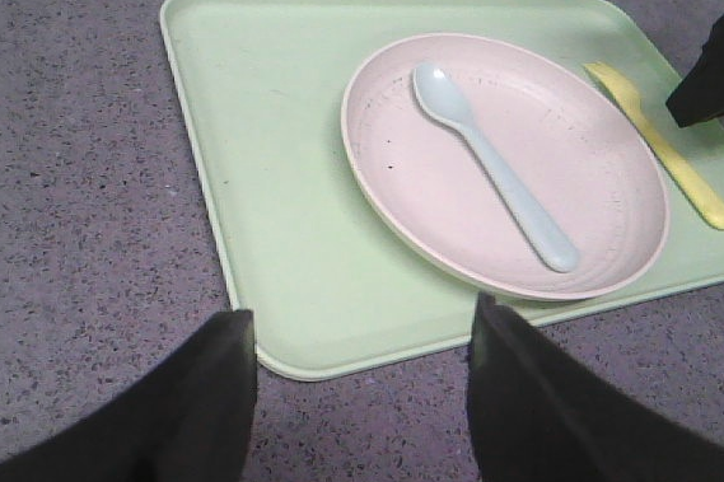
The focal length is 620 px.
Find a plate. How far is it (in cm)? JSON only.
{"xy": [569, 143], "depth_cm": 41.2}
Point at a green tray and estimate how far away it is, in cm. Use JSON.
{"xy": [342, 298], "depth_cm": 30.4}
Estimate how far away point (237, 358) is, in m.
0.103
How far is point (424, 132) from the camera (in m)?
0.384
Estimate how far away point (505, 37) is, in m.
0.479
